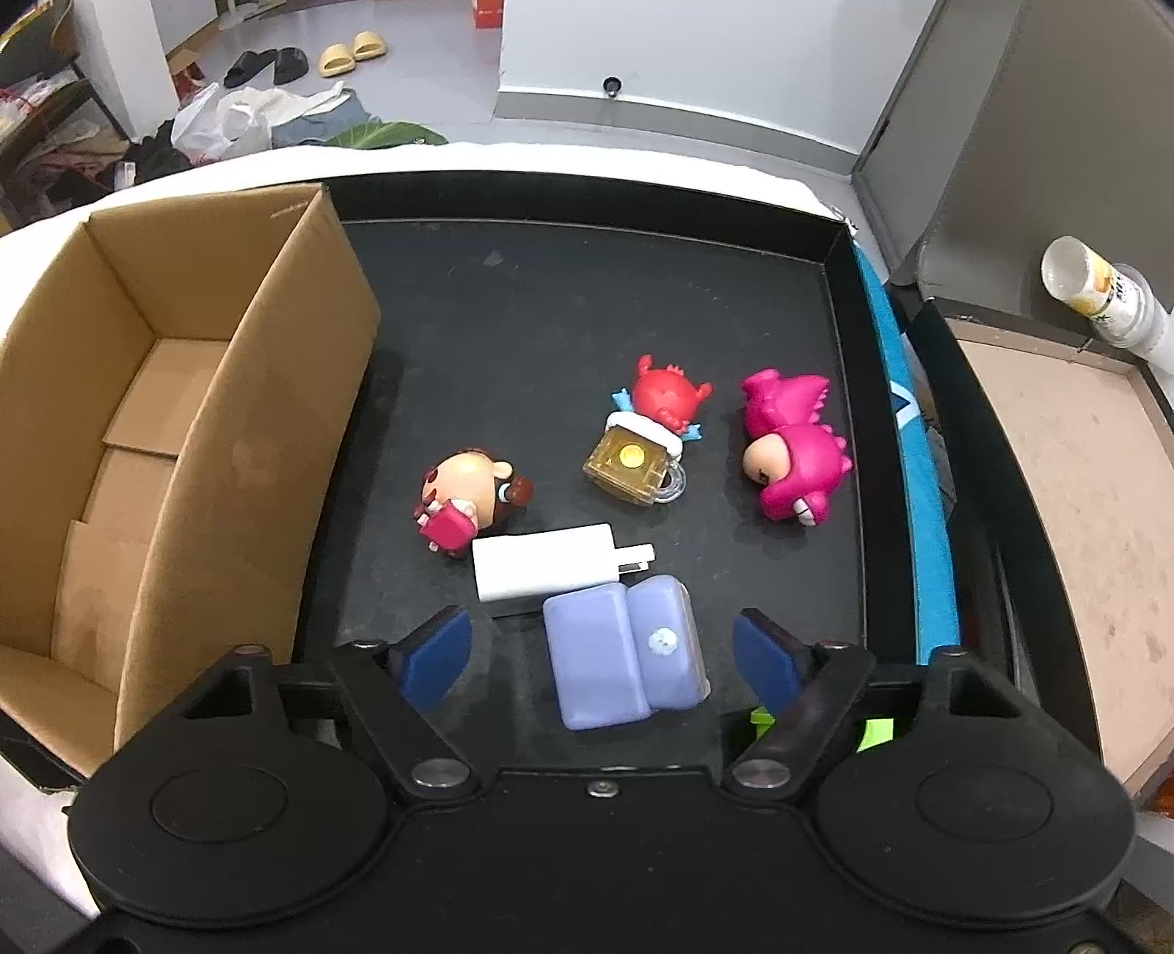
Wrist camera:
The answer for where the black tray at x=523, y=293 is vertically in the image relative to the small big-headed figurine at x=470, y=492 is up.
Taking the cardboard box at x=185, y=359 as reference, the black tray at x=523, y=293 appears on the right side in the photo.
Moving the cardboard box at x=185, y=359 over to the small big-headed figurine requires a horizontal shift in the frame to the right.
